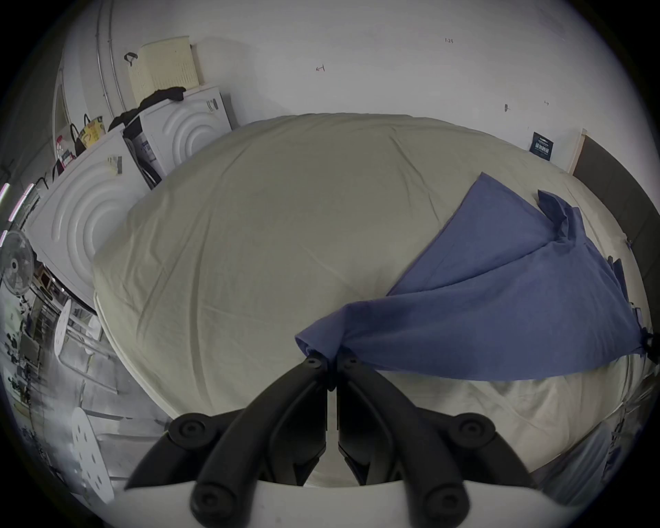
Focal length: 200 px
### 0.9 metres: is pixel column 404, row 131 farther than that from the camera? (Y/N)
N.

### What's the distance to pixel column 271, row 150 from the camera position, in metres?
Around 0.465 metres.

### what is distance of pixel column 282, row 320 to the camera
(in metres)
Close to 0.175 metres.

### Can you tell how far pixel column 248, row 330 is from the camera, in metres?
Looks like 0.172 metres.

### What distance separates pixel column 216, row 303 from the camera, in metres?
About 0.193 metres.

